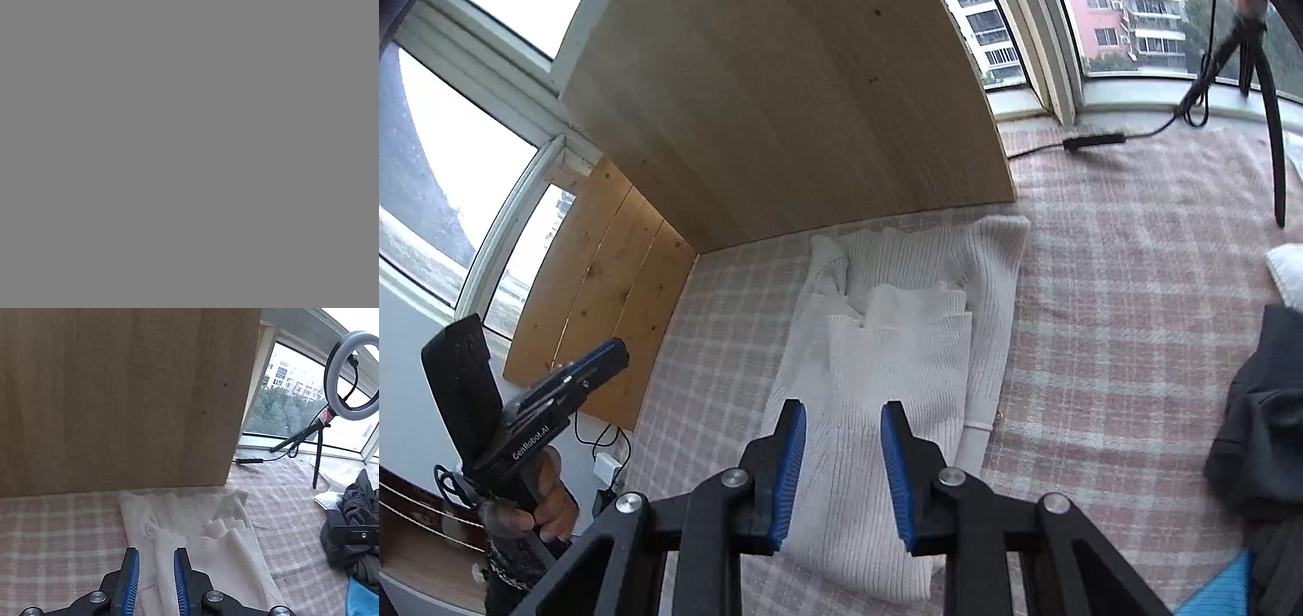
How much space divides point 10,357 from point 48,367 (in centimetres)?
5.5

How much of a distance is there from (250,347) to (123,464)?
0.262 m

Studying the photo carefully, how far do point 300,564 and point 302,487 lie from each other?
234mm

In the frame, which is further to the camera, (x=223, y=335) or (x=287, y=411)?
(x=287, y=411)

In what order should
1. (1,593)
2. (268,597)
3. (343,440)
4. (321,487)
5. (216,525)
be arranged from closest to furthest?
(1,593)
(268,597)
(216,525)
(321,487)
(343,440)

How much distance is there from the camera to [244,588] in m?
0.281

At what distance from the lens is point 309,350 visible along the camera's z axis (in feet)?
1.310

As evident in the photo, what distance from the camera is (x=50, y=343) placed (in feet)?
0.640

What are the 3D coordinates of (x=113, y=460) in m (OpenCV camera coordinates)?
(-0.109, -0.003, 0.305)

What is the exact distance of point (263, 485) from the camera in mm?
478

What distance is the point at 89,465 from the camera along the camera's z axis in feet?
0.961

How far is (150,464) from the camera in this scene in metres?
0.331

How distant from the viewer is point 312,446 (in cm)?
69.5

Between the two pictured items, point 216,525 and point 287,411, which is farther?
point 287,411

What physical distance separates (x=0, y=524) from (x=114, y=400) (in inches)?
10.44

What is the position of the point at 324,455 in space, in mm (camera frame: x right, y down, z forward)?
(491, -43, 690)

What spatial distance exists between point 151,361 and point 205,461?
18.3cm

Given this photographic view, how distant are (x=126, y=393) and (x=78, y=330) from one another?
0.345 feet

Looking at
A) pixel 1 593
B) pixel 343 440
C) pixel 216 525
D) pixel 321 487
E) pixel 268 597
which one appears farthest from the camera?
pixel 343 440

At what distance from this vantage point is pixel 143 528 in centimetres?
31.8

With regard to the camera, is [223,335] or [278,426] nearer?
[223,335]

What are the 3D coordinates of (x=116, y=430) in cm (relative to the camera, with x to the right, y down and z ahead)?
(-9.8, -4.4, 28.5)

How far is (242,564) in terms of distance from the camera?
1.028ft
